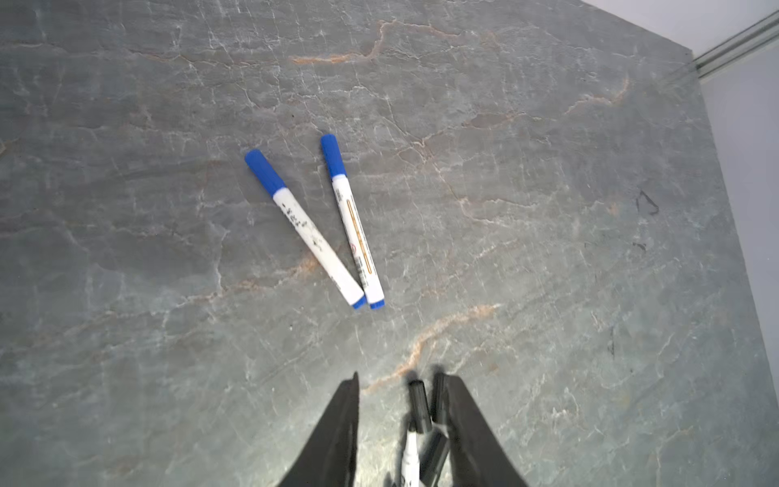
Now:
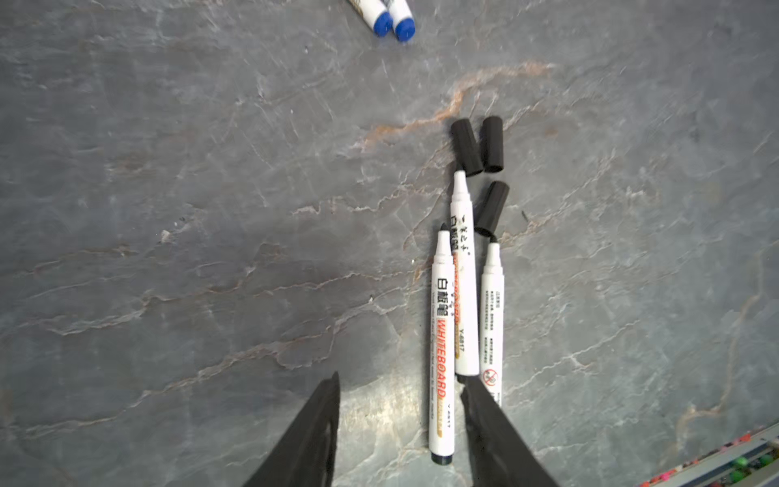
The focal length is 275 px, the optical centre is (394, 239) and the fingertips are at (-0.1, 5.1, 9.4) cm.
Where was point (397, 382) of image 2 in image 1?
out of view
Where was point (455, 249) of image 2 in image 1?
out of view
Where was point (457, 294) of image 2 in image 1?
out of view
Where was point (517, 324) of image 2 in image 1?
out of view
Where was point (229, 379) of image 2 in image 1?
out of view
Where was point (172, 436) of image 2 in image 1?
out of view
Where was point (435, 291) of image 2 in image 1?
out of view
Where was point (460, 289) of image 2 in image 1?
out of view
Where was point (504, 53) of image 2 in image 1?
[459, 300]
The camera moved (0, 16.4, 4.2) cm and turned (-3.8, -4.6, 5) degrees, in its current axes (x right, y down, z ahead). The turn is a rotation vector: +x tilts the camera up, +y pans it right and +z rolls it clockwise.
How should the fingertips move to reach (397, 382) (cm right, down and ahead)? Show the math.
Same point in image 1: out of view, so can't triangulate
Depth by eye ≈ 16.0 cm
Right of the camera ≈ 0.2 cm
Down from the camera ≈ 7.8 cm
Offset = (right, down, depth) - fingertips = (0.2, 7.8, 16.0) - (-0.1, 5.1, 9.4) = (0.3, 2.7, 6.6) cm
Between the fingers? no
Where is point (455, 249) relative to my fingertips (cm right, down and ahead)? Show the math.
Same point in image 1: out of view, so can't triangulate
Depth by eye ≈ 16.8 cm
Right of the camera = (x - centre x) * depth / focal length = (455 - 394) * 16.8 / 275 = 3.7 cm
Down from the camera = (y - centre y) * depth / focal length = (249 - 239) * 16.8 / 275 = 0.6 cm
Offset = (right, down, depth) - fingertips = (3.7, 0.6, 16.8) - (-0.1, 5.1, 9.4) = (3.8, -4.5, 7.4) cm
Between the fingers? no
